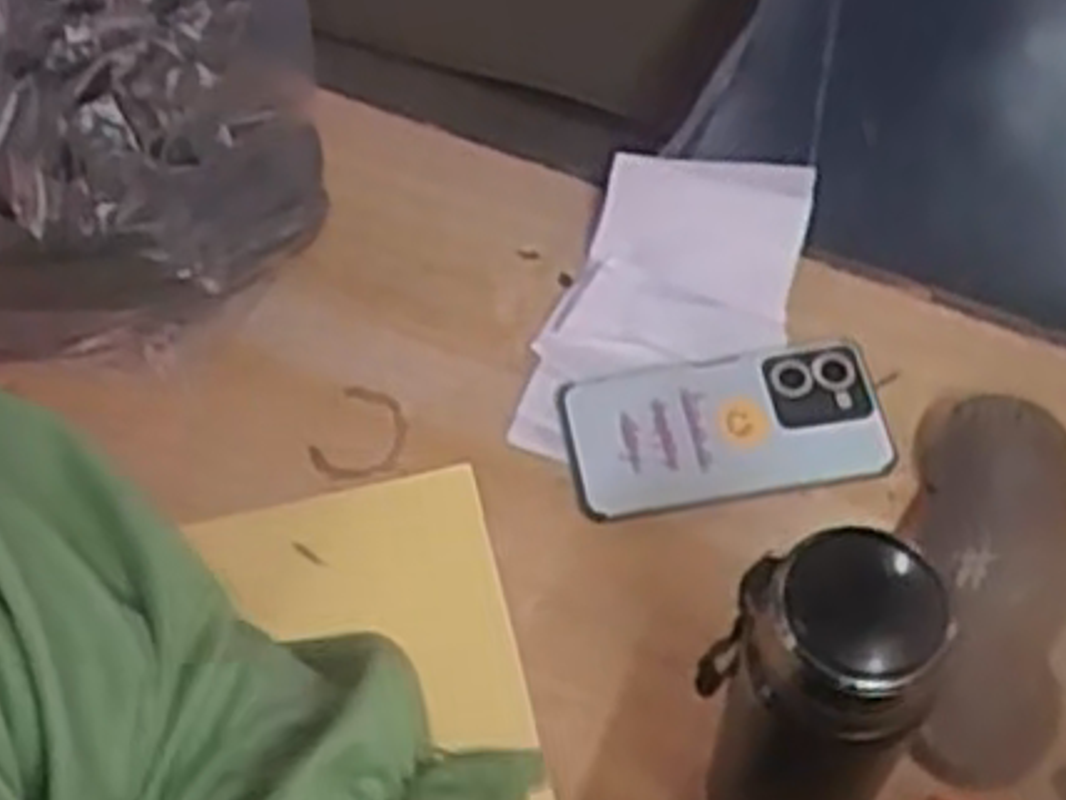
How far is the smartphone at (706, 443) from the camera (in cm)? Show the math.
Edges: (565, 454), (879, 400)
True size across the line of sight ≈ 16.6 cm
Size in the image = √((879 − 565)² + (454 − 400)²) = 319 px
Focal length ≈ 1540 px
Depth = focal length × true size ÷ size in the image = 1540 × 16.6 ÷ 319 = 80.1 cm
